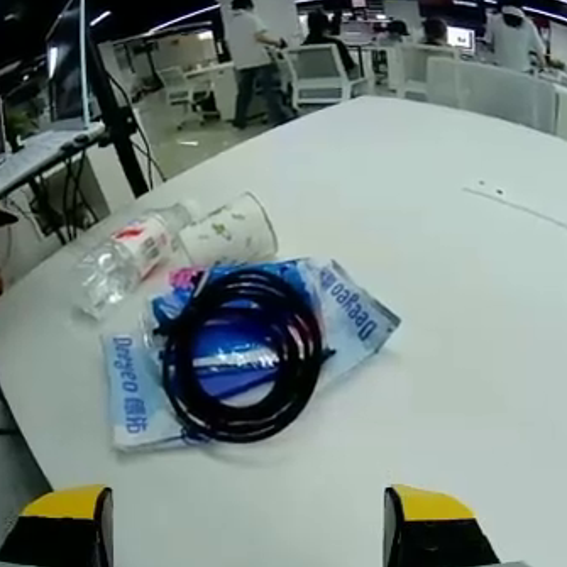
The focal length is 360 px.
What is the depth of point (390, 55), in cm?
367.7
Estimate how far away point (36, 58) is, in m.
3.376
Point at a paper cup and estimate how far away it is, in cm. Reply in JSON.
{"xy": [234, 232], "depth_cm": 31.6}
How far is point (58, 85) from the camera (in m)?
0.492
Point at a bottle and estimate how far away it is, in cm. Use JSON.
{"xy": [114, 269], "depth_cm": 34.5}
